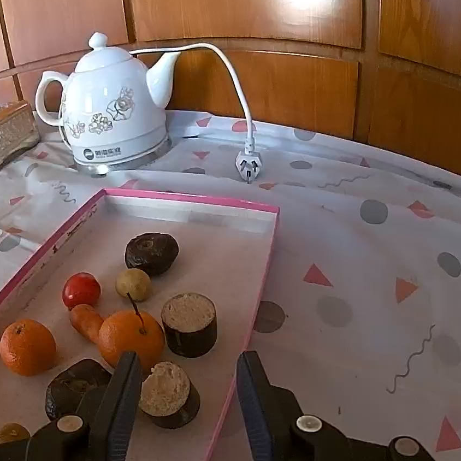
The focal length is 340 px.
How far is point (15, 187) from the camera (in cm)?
45.6
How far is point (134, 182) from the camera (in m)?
0.384
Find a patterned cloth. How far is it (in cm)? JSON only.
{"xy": [427, 306], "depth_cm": 23.2}
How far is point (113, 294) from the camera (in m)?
0.262
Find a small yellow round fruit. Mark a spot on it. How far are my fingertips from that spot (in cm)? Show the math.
Where the fingertips would meet: pixel (191, 362), depth ~ 12.9 cm
Small yellow round fruit: pixel (133, 281), depth ~ 24.6 cm
Forward = object depth - fingertip depth = 24.6 - 12.9 = 11.7 cm
Right of the fingertips ~ -4.2 cm
Down from the fingertips ~ -2.8 cm
Straight-line distance = sqrt(forward**2 + right**2 + down**2) = sqrt(11.7**2 + (-4.2)**2 + (-2.8)**2) = 12.7 cm
